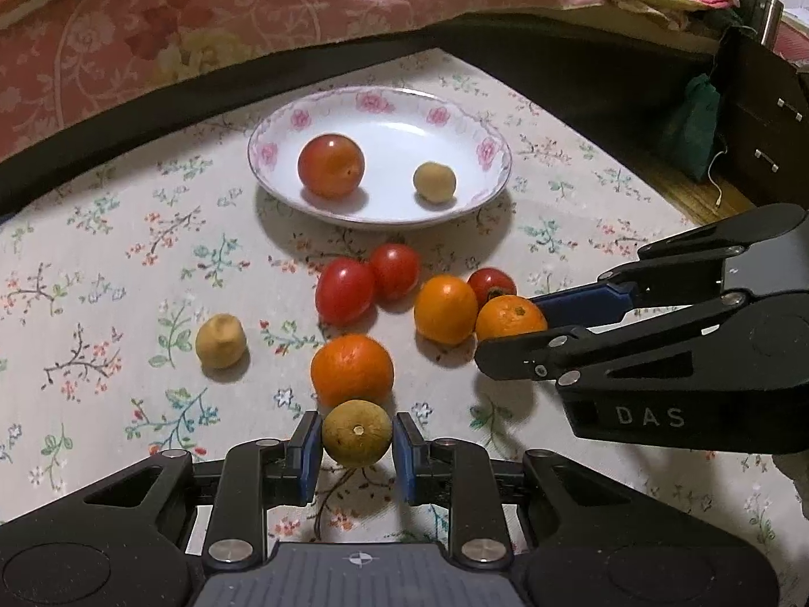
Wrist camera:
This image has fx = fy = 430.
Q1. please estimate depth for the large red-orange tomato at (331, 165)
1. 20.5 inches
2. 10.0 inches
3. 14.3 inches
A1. 2

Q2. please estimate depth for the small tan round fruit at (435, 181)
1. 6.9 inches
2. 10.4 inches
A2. 2

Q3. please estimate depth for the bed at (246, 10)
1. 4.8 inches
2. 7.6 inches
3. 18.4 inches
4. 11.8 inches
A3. 4

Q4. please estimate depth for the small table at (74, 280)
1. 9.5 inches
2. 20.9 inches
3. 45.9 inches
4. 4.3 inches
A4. 1

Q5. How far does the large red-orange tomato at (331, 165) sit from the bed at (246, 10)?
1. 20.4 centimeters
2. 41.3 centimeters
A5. 1

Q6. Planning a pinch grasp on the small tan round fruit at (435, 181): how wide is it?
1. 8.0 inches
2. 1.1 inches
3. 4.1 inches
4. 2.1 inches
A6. 2

